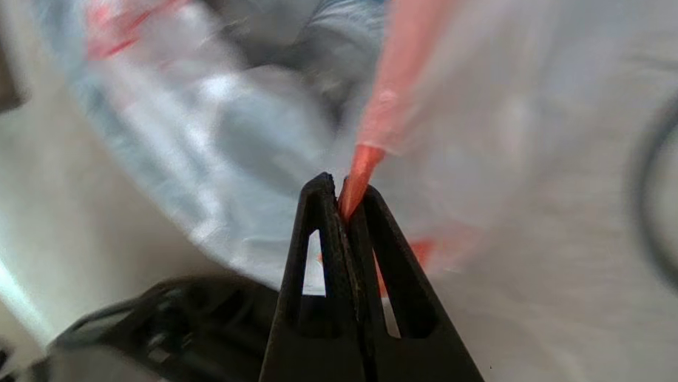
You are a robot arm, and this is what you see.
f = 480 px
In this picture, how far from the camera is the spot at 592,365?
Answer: 50.9 cm
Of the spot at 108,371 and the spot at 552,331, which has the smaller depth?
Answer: the spot at 108,371
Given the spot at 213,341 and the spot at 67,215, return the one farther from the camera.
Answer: the spot at 67,215
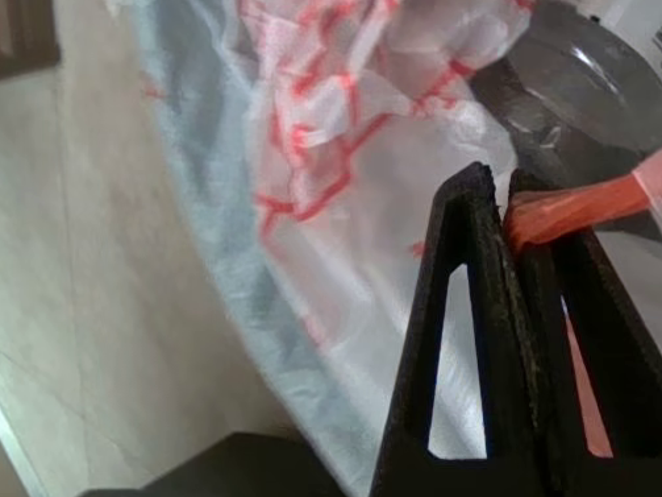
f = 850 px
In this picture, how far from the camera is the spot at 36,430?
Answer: 109.6 cm
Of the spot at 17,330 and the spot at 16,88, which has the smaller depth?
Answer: the spot at 16,88
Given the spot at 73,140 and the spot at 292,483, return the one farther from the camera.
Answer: the spot at 73,140
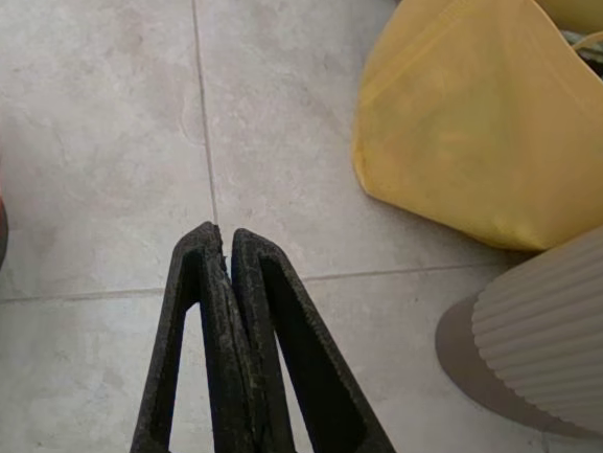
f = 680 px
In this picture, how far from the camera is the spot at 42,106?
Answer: 71.5 cm
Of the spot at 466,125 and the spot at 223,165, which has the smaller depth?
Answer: the spot at 466,125
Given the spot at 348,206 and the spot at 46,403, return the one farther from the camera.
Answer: the spot at 348,206
